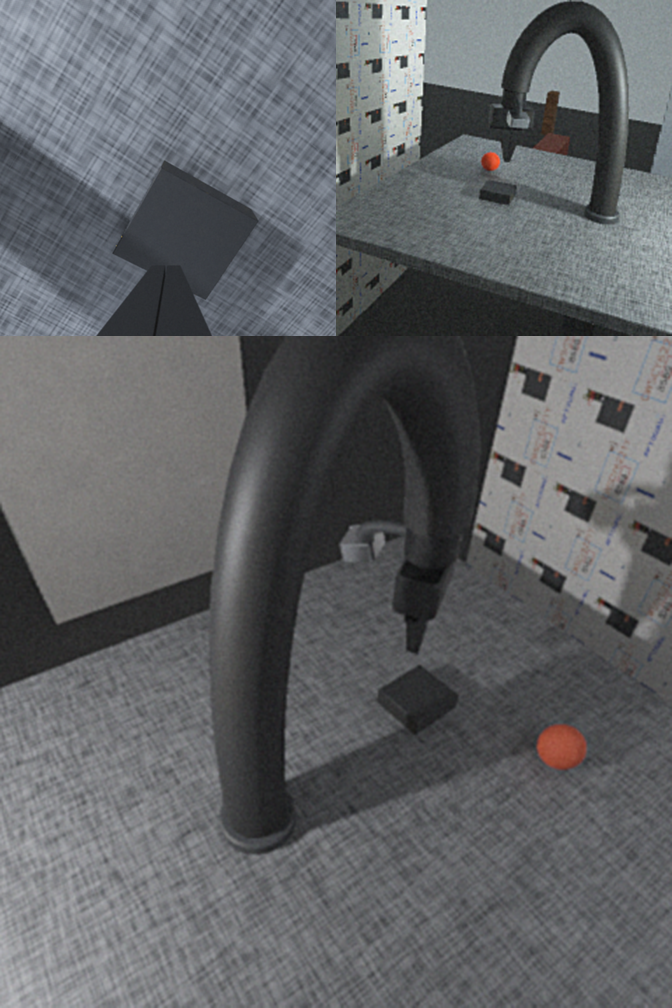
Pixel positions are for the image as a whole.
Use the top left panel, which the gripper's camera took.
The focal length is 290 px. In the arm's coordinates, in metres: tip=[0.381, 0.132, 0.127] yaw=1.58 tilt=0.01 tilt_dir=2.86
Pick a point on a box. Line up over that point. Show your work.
Box: at (186, 229)
Spot straight below the gripper: (174, 217)
Error right in the picture ~ 0.009 m
Error up in the picture ~ -0.009 m
Picture right, in the arm's axes = (cos(yaw), sin(yaw)) = (cos(1.58), sin(1.58)) = (-0.009, 1.000)
Picture up, in the arm's axes = (-sin(yaw), cos(yaw)) = (-1.000, -0.009)
Move = error right * picture right + error up * picture up = 0.009 * (-0.009, 1.000) + (-0.009) * (-1.000, -0.009) = (0.009, 0.009) m
Goal = tip + move = (0.381, 0.132) + (0.009, 0.009) = (0.390, 0.141) m
Length of the move = sqrt(0.009**2 + 0.009**2) = 0.013 m
Lined up already (within 0.02 m)? 0.013 < 0.02, so yes
